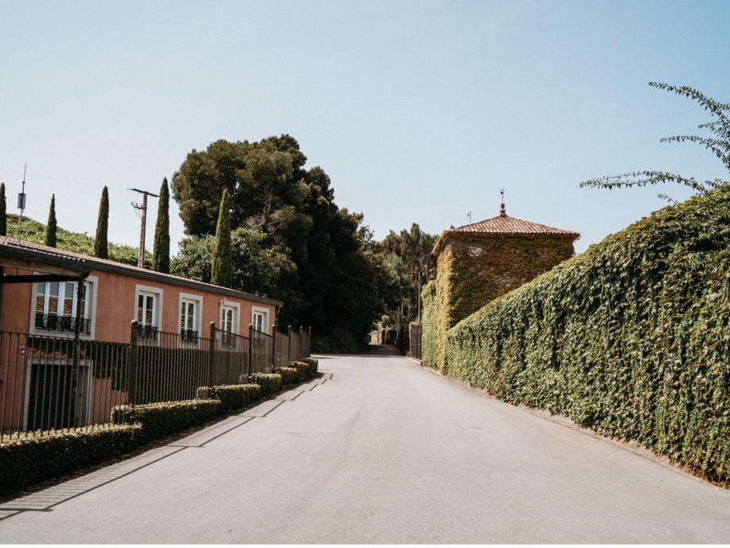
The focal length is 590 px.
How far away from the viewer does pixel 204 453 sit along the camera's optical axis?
8.56m

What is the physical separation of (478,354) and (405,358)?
2693 centimetres

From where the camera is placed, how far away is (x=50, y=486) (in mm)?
6810

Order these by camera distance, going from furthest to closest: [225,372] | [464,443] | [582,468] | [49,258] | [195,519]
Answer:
[225,372], [49,258], [464,443], [582,468], [195,519]

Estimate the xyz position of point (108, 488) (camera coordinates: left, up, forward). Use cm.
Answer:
(282, -236, 650)

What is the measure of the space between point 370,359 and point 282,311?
7.82m

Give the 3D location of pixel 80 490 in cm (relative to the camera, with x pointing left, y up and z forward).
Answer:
(310, -236, 642)

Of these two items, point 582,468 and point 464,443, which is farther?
point 464,443

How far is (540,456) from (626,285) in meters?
3.17

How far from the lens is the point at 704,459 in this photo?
275 inches

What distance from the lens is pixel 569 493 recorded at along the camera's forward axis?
20.6 feet

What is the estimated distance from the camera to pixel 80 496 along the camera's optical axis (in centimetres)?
615

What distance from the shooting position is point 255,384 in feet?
52.2

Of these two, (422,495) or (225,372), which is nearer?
(422,495)

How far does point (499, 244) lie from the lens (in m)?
30.7

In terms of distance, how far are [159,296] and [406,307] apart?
2165 inches

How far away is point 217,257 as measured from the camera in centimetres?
3681

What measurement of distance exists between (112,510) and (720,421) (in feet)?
21.5

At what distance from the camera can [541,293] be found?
44.5 ft

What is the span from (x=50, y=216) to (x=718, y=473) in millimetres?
41932

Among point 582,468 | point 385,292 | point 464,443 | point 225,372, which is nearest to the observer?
point 582,468

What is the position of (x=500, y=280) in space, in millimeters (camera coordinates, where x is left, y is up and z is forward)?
(-7049, -333, 30640)

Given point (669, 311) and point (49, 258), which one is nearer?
point (669, 311)
